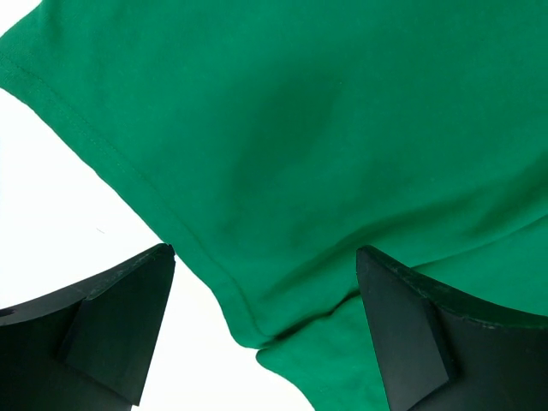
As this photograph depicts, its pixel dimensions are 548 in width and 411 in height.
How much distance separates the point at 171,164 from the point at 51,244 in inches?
4.98

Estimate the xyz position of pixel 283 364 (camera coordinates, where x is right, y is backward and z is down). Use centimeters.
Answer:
(0.5, -22.9, 10.6)

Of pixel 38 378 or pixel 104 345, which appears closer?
pixel 38 378

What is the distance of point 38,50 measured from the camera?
17.8 centimetres

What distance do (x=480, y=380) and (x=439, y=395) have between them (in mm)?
18

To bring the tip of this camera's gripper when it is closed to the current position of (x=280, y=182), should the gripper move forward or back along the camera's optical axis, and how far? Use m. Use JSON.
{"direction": "forward", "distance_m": 0.039}

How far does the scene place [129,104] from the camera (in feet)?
0.604

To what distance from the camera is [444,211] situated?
0.174 metres

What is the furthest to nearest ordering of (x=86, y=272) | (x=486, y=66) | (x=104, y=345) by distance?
(x=86, y=272), (x=486, y=66), (x=104, y=345)

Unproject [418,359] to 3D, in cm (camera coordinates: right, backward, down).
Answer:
(3.6, -8.3, 3.7)

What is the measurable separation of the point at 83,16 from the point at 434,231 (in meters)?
0.212

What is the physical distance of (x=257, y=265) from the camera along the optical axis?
217mm

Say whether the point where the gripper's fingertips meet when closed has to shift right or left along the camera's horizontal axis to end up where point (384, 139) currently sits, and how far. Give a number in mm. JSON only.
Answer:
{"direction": "right", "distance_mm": 59}

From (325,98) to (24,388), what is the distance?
0.152 meters

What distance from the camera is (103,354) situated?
0.295ft

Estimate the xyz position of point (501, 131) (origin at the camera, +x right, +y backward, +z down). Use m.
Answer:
(0.104, -0.153, -0.036)

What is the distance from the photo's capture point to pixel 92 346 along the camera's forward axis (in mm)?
85

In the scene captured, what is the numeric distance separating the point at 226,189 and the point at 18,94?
0.132 meters

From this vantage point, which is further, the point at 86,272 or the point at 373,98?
the point at 86,272

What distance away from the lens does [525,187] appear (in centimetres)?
15.9

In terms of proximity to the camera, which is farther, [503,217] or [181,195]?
[181,195]

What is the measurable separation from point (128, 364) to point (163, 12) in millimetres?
154

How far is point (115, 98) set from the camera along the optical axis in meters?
0.184

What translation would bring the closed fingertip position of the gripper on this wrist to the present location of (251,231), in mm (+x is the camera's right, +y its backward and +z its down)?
(-10, -57, -3)

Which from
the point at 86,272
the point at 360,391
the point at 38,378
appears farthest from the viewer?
the point at 86,272

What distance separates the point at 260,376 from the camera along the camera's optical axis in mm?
263

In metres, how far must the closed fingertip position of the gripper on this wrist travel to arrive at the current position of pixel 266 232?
0.055
